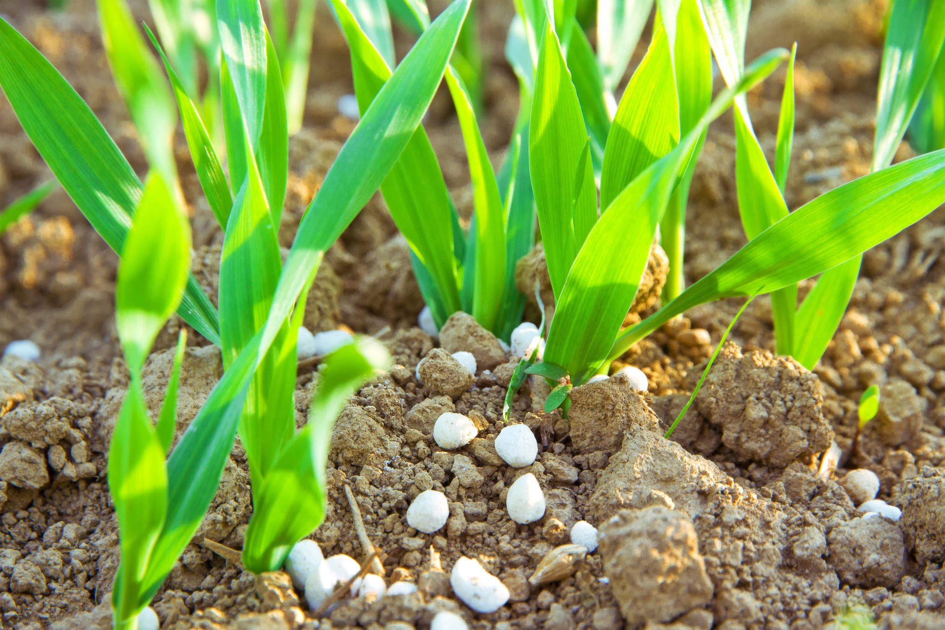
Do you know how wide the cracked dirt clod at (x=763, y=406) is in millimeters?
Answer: 17 mm
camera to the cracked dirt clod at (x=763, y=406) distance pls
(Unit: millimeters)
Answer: 120 mm
